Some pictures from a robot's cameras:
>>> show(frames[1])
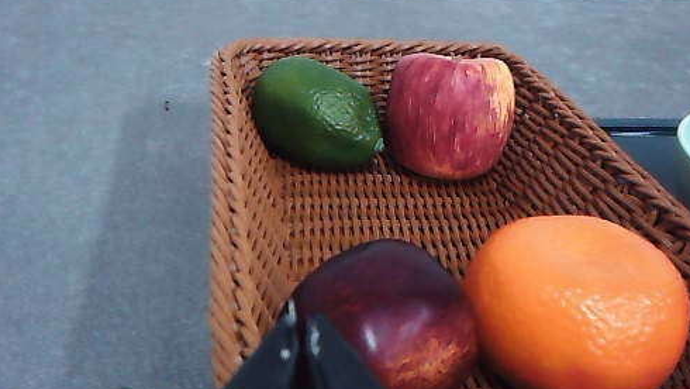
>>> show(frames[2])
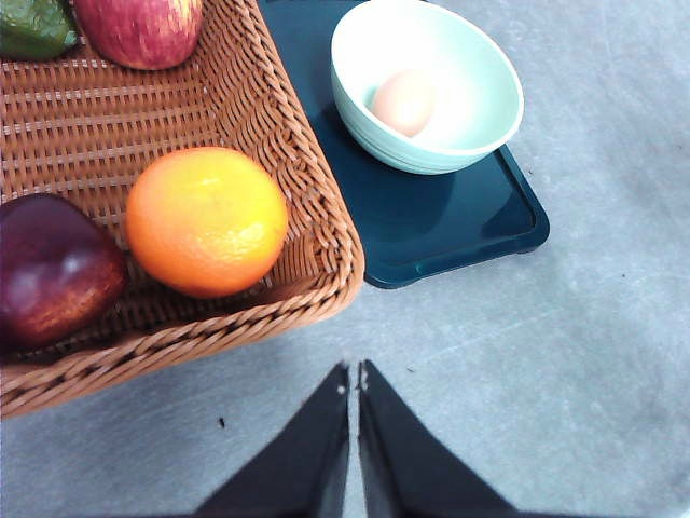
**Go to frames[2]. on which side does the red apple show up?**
Left

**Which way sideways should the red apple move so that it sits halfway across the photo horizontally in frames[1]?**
Left

